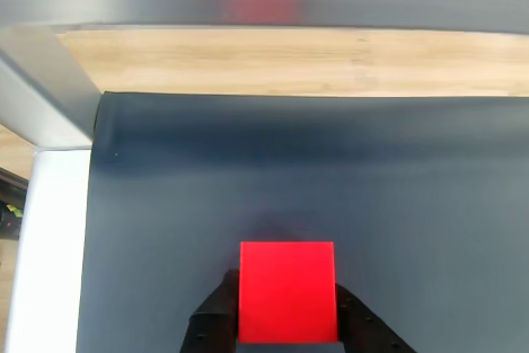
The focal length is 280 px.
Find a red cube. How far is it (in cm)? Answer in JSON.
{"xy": [287, 290], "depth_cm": 10.2}
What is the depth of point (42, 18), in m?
0.067
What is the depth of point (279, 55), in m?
1.036
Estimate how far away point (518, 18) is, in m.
0.078
